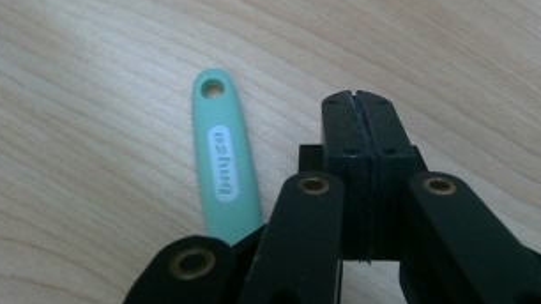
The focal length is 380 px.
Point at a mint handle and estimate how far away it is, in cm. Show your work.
Location: (223, 159)
Endpoints: (197, 161), (249, 152)
Size in the image = √((249 − 197)² + (161 − 152)²) = 53 px
Physical size ≈ 1.6 cm
Depth = focal length × physical size ÷ size in the image = 380 × 1.6 ÷ 53 = 11.5 cm
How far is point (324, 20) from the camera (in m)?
0.15
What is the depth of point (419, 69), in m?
0.15
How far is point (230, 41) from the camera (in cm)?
14.4
